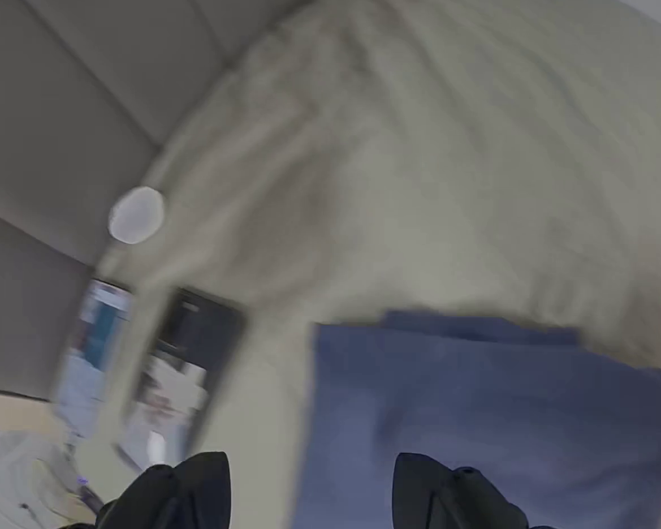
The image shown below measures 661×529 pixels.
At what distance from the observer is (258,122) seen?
0.324 m

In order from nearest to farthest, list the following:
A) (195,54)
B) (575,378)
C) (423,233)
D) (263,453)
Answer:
(575,378), (263,453), (423,233), (195,54)

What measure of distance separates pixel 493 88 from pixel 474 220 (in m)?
0.167

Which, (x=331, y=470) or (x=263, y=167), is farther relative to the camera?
(x=263, y=167)

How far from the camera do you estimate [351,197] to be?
250mm

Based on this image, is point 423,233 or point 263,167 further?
point 263,167

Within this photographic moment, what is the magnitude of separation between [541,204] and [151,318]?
1.091 ft

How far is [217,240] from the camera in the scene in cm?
26.3

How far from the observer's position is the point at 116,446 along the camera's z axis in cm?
21.3

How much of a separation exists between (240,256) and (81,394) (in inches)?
9.00

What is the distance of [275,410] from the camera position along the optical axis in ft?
0.645

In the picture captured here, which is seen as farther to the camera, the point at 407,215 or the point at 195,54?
the point at 195,54

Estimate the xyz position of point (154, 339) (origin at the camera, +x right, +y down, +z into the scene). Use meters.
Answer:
(-0.150, 0.060, 0.242)

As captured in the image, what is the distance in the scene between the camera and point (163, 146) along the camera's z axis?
343 mm

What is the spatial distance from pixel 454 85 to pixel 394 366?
275mm

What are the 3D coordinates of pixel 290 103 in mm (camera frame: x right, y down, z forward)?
(-40, -176, 325)

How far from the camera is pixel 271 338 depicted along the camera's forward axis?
0.218 m

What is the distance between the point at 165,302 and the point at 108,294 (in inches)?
3.52

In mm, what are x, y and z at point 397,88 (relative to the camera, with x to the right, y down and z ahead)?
(68, -180, 295)

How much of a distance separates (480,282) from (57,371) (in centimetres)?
43.4

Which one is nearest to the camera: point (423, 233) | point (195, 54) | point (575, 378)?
point (575, 378)

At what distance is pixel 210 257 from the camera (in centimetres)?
25.8

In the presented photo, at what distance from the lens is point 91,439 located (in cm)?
22.4
